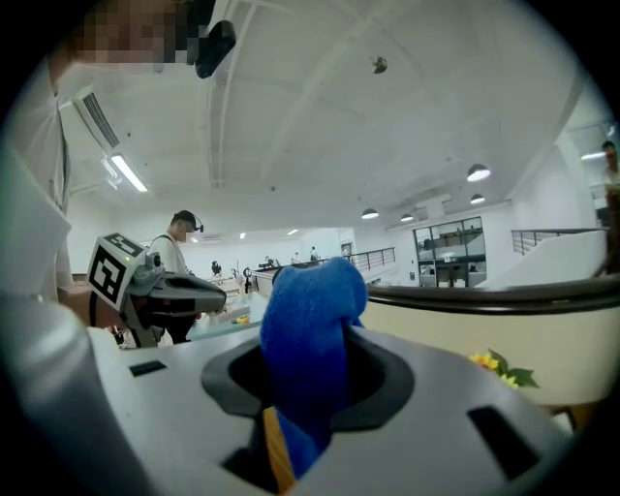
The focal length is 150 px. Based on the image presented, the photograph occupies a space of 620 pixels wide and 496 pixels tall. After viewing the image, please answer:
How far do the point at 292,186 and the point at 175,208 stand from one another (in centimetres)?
336.9

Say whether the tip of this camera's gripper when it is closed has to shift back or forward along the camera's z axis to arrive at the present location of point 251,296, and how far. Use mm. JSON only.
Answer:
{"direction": "forward", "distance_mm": 1740}

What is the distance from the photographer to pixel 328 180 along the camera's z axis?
4081 millimetres

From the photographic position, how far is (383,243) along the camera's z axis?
254.08 inches

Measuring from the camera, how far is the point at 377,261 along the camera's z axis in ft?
20.230

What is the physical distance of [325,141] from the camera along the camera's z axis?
2646mm

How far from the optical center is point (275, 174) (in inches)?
141.97

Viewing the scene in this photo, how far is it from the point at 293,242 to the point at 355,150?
426.1cm

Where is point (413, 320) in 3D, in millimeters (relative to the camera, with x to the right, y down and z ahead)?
(305, 212, 359)

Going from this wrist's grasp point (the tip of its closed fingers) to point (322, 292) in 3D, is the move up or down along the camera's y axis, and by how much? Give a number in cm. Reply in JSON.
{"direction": "up", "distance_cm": 2.9}

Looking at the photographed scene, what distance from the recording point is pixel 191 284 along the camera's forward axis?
19.2 cm

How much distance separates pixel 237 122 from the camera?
1865mm

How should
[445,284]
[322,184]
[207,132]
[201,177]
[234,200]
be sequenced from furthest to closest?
[445,284] → [322,184] → [234,200] → [201,177] → [207,132]

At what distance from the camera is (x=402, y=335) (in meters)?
0.384

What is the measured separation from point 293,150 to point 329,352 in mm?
3556

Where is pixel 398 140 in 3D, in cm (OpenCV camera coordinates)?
(191.8, -236.1, 248.4)

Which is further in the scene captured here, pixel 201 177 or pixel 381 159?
pixel 381 159

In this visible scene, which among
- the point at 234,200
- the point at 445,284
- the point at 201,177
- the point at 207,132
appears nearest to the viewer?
the point at 207,132

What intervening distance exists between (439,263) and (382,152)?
5315 millimetres

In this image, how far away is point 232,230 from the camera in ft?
12.675

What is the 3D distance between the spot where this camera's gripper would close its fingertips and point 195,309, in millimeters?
162

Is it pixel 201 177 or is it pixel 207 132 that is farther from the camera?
pixel 201 177

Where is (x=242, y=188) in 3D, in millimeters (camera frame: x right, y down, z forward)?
(-1882, -1679, 3678)

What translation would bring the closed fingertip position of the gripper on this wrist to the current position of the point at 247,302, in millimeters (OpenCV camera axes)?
(-728, 573, 1467)

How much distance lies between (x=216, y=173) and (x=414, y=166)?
506.7 centimetres

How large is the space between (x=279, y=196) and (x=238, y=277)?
2999mm
